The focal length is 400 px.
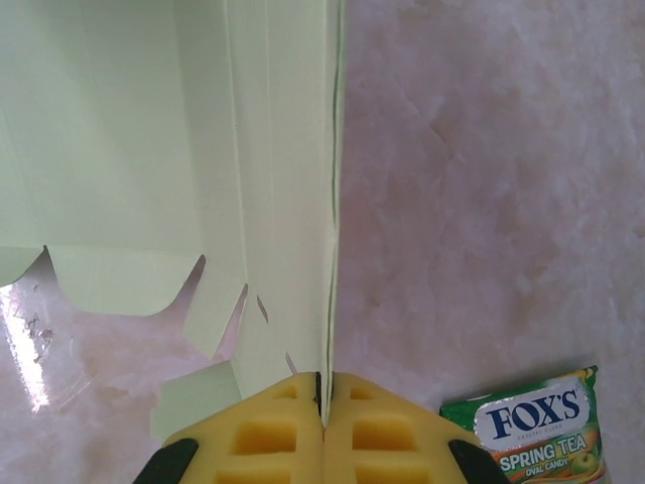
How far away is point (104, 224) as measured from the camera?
0.213 m

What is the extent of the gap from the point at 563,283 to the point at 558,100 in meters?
0.155

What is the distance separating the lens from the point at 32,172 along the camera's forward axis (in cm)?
20.1

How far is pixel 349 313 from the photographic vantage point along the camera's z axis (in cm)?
29.2

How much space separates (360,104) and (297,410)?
0.261 meters

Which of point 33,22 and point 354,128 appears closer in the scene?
point 33,22

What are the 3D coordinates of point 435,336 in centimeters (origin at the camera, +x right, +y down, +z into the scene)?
(8.8, 7.0, 30.7)

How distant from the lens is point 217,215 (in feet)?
0.674

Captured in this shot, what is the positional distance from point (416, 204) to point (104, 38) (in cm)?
22.1

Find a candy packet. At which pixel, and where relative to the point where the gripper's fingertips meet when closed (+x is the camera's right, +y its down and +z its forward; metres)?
(534, 424), offset (0.160, 0.099, 0.203)

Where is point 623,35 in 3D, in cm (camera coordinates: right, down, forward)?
(26.4, -18.5, 34.5)

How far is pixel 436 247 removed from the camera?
30.7 cm

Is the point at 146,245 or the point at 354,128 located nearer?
the point at 146,245

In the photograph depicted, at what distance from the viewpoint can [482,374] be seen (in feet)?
1.035

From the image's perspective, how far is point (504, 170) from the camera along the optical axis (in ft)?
1.049

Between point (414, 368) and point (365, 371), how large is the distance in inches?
1.56

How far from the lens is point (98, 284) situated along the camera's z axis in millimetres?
217

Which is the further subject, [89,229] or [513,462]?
[513,462]
